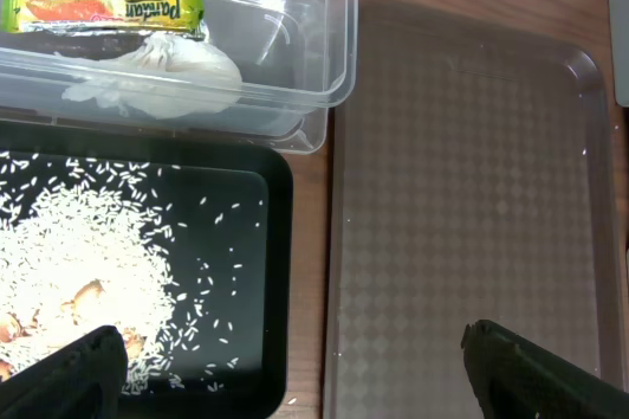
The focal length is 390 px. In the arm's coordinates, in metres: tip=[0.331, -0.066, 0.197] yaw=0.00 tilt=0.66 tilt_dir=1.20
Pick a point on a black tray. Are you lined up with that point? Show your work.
Black tray: at (237, 173)
Spot straight below the gripper: (216, 291)
Offset right in the image: about 0.012 m
Offset up in the image: about 0.092 m
Image right, in the arm's axes = (cos(yaw), sin(yaw)) = (cos(0.00), sin(0.00)) = (1.000, 0.000)
Image up, in the arm's axes = (-sin(yaw), cos(yaw)) = (0.000, 1.000)
Move = offset right * image right + offset up * image up = 0.012 * (1.000, 0.000) + 0.092 * (0.000, 1.000) = (0.012, 0.092) m
Target = tip + move = (0.331, -0.066) + (0.012, 0.092) = (0.343, 0.026) m
Length of the move = sqrt(0.012^2 + 0.092^2) = 0.093 m
Lined up (within 0.02 m)? 0.093 >= 0.02, so no
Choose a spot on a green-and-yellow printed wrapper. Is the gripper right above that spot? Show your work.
Green-and-yellow printed wrapper: at (34, 12)
Spot straight below the gripper: (216, 291)
Offset right in the image: about -0.135 m
Offset up in the image: about 0.191 m
Image right, in the arm's axes = (cos(yaw), sin(yaw)) = (cos(0.00), sin(0.00)) = (1.000, 0.000)
Image up, in the arm's axes = (-sin(yaw), cos(yaw)) = (0.000, 1.000)
Move = offset right * image right + offset up * image up = -0.135 * (1.000, 0.000) + 0.191 * (0.000, 1.000) = (-0.135, 0.191) m
Target = tip + move = (0.331, -0.066) + (-0.135, 0.191) = (0.196, 0.125) m
Length of the move = sqrt((-0.135)^2 + 0.191^2) = 0.234 m
Lined up (within 0.02 m)? 0.234 >= 0.02, so no
